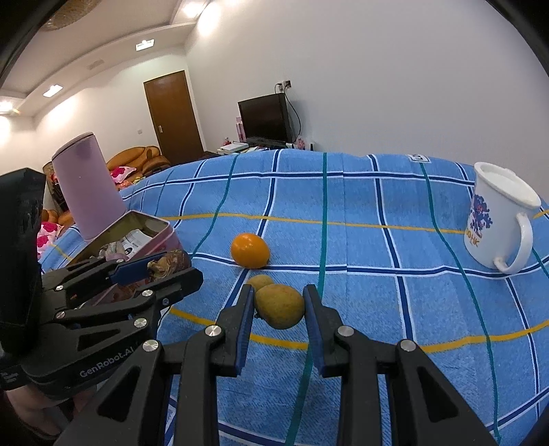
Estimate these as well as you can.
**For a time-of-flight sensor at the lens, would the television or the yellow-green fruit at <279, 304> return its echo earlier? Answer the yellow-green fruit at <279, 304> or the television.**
the yellow-green fruit

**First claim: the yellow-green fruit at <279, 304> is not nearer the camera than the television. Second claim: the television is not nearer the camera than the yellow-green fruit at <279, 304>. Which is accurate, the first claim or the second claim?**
the second claim

